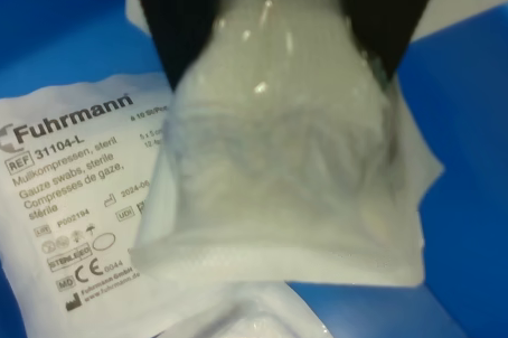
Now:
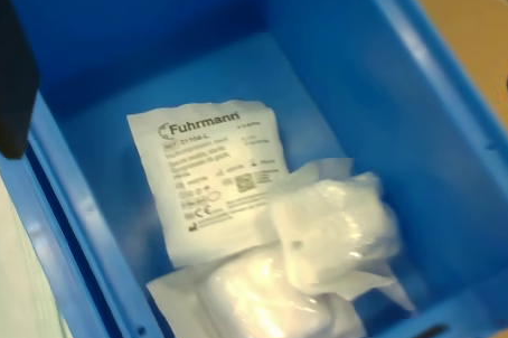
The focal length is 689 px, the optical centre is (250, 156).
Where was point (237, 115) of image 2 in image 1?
[129, 99]
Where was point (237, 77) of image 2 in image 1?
[120, 38]
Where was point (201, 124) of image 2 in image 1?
[70, 121]
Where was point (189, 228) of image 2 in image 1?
[67, 305]
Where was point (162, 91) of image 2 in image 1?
[2, 69]
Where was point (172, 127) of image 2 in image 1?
[20, 130]
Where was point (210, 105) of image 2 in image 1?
[81, 87]
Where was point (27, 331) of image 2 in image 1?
out of view
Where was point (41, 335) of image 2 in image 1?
out of view
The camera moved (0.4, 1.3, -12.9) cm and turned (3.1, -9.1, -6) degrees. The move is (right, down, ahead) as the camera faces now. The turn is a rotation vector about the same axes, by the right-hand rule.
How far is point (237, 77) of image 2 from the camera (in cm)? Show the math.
Match in image 1: (120, 38)
Lens distortion: small
Corrected for the turn = (120, 38) rotated by (-3.1, 9.1, 6) degrees = (242, 71)
Parallax in y = 71 - 77 = -6 px, too small to triangulate
Depth: about 39.3 cm
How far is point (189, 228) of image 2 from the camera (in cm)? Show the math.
Match in image 1: (67, 305)
Lens distortion: small
Corrected for the turn = (67, 305) rotated by (-3.1, 9.1, 6) degrees = (163, 325)
Parallax in y = 325 - 228 = 97 px
Pixels from centre = 325 - 156 = 169 px
Depth = (focal length * move down - pixels from centre * move ahead) / parallax = (689 * 1.3 - 169 * (-12.9)) / 97 = (895.7 - (-2180.1)) / 97 = 3075.8 / 97 = 31.7 cm
